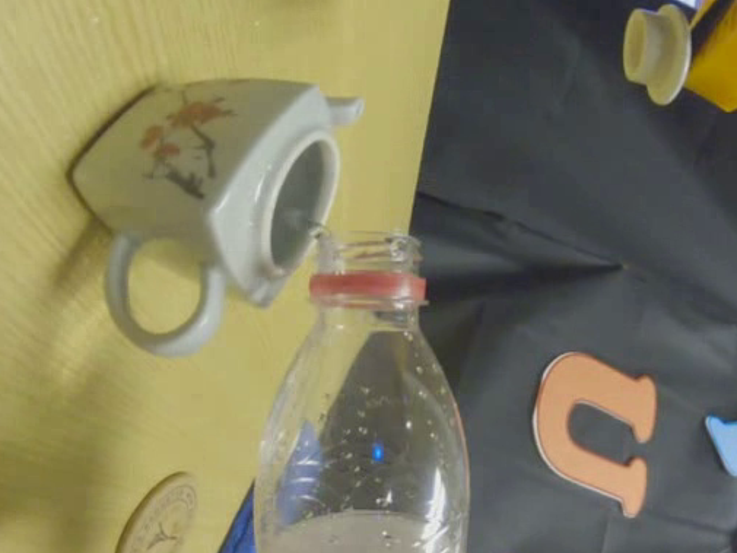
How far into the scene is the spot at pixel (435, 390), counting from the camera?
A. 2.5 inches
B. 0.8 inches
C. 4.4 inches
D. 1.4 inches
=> C. 4.4 inches
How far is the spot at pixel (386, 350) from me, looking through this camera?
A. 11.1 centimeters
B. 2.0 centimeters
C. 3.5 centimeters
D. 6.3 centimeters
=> A. 11.1 centimeters
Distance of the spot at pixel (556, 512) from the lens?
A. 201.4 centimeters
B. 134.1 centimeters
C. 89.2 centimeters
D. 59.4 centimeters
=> D. 59.4 centimeters
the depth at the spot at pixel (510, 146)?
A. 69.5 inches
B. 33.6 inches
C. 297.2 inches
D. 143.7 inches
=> B. 33.6 inches
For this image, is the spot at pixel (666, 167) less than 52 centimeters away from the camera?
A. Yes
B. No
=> B. No
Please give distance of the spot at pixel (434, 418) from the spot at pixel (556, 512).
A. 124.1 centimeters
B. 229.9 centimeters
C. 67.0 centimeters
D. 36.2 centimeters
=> C. 67.0 centimeters
